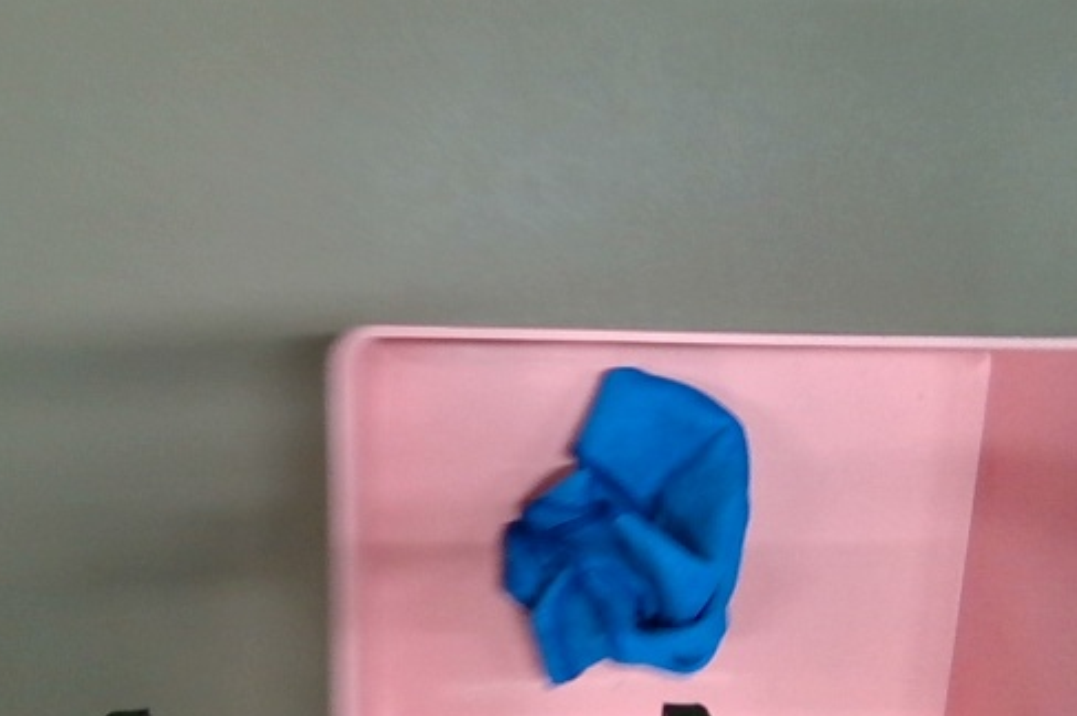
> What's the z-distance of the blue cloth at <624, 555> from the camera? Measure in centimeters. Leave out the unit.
36.8
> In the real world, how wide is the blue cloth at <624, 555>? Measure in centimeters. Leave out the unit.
10.5
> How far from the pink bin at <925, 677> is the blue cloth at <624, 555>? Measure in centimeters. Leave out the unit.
19.7
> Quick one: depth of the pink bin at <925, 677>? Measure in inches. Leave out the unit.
17.2
